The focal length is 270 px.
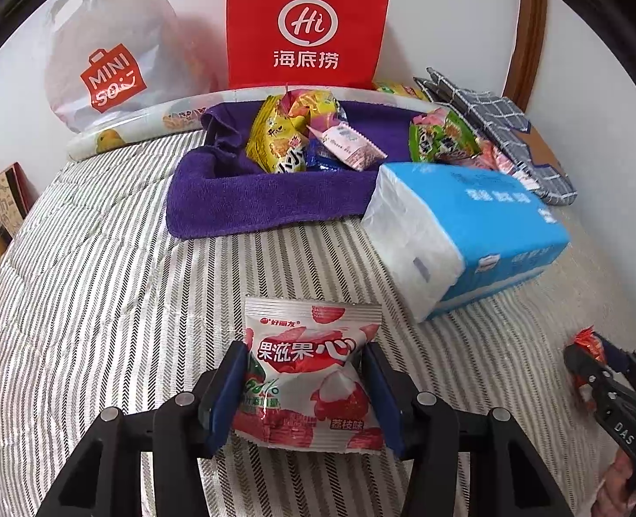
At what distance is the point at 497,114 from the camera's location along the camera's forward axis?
41.0cm

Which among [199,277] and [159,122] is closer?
[199,277]

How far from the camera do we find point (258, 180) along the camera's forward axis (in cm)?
16.1

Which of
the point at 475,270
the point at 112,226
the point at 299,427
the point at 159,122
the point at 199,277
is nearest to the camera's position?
the point at 299,427

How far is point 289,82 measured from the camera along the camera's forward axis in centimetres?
33.9

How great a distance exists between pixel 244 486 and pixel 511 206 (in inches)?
8.59

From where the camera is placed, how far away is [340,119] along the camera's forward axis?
25.0 cm

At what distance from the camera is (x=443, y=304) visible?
5.14 inches

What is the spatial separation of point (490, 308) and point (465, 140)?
185 millimetres

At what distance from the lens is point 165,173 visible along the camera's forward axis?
0.232 metres

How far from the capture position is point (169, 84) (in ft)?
0.873

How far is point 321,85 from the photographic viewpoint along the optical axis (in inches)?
13.78

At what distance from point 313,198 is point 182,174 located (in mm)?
93

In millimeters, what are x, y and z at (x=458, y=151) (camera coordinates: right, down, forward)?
(153, -118, 245)

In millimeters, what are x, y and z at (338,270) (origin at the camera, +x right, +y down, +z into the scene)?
(13, 7, 166)

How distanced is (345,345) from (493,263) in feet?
0.279

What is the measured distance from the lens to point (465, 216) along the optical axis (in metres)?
0.123

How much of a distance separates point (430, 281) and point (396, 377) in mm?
62

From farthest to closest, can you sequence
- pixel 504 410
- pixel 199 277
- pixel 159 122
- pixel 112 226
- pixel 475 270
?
1. pixel 159 122
2. pixel 112 226
3. pixel 199 277
4. pixel 475 270
5. pixel 504 410

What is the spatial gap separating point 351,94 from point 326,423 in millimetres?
382

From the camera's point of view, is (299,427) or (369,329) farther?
(369,329)

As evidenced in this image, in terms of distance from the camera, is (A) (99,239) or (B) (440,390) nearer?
(B) (440,390)

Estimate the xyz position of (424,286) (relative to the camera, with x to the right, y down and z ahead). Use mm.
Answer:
(58, 14, 135)
